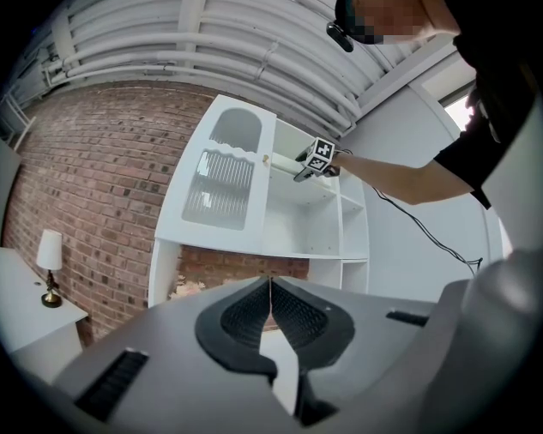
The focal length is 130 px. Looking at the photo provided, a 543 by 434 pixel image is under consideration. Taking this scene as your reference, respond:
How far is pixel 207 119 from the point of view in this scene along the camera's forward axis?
0.391 meters

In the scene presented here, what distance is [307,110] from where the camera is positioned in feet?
3.289

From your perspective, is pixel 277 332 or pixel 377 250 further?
pixel 377 250

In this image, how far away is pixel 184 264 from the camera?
544 millimetres

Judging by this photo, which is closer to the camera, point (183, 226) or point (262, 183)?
point (183, 226)

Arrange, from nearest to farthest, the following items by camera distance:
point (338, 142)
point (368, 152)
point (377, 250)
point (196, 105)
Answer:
1. point (196, 105)
2. point (377, 250)
3. point (368, 152)
4. point (338, 142)

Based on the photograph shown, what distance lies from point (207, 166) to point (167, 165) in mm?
452

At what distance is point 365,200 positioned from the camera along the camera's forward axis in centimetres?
105.9

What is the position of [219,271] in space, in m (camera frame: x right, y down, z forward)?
(-0.266, 0.279, 0.606)

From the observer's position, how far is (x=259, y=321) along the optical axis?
8.2 cm

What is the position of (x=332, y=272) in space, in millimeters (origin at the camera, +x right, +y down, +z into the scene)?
(299, 273, 576)

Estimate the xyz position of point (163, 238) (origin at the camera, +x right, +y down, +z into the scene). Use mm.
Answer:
(-285, 56, 281)

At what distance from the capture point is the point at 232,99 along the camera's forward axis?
0.460m

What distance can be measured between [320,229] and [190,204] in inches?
24.66

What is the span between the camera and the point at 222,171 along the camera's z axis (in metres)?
0.389

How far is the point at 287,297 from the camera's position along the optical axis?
79 millimetres

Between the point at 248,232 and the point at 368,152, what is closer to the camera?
the point at 248,232

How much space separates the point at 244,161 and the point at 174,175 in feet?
0.753

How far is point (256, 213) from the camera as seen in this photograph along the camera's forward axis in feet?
1.312

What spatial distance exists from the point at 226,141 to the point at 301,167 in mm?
317

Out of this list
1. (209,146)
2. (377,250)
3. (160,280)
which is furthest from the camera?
(377,250)

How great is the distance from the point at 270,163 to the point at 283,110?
1.103 metres

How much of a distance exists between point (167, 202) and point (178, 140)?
0.621 meters
